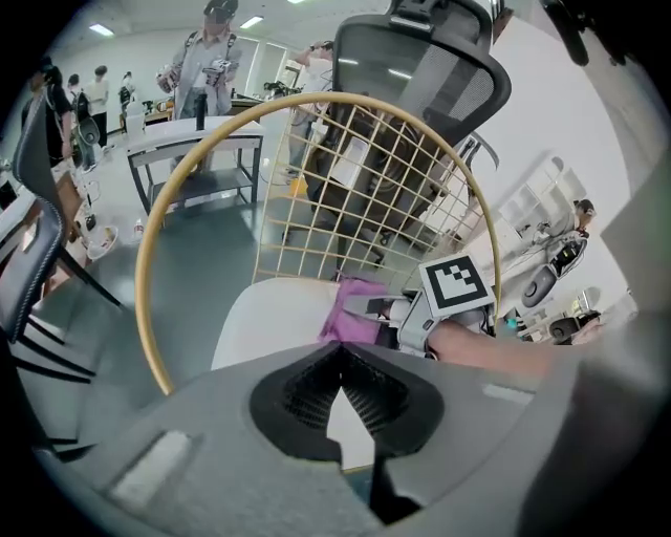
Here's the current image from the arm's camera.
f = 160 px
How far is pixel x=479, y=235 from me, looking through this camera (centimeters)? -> 142.6 cm
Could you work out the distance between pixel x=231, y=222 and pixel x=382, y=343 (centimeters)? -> 97.1 cm
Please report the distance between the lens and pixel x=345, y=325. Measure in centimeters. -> 21.8 cm
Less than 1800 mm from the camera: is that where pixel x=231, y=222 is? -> yes
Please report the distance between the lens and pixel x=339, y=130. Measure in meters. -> 0.452 m
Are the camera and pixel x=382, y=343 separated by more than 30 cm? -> no
